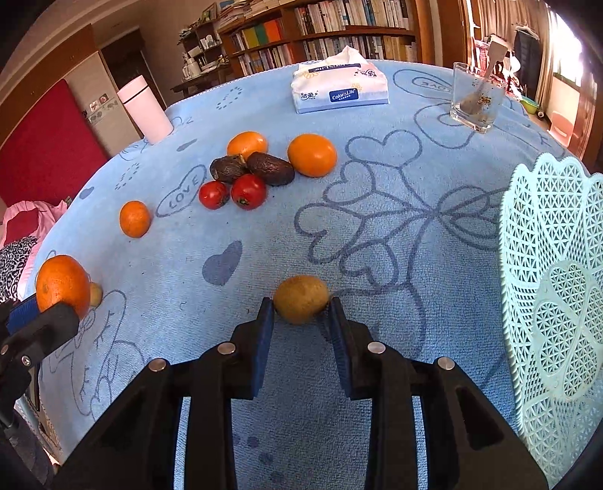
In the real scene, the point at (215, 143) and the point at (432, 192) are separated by twenty-seven centimetres, point to point.
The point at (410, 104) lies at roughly twenty-four centimetres from the camera.
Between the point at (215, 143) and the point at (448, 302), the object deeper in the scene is the point at (215, 143).
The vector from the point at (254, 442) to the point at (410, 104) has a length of thirty-seven centimetres.
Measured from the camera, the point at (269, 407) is ten centimetres away.
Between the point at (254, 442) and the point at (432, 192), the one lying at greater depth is the point at (432, 192).
